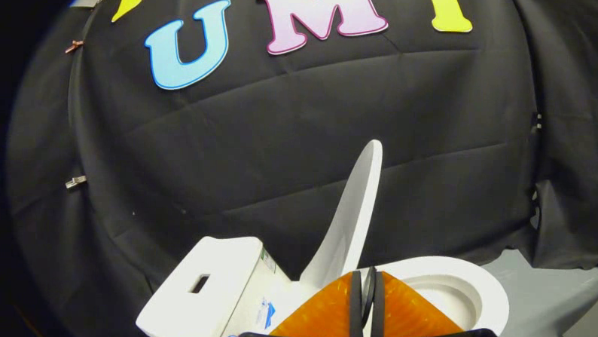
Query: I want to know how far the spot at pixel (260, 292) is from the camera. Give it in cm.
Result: 42.7 cm
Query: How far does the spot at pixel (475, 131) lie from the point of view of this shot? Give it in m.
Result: 0.667 m
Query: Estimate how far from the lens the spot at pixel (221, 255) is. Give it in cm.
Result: 51.2 cm
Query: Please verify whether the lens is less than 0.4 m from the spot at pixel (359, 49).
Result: no
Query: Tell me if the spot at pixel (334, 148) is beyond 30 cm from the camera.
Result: yes
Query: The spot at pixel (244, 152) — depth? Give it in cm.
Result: 75.1 cm
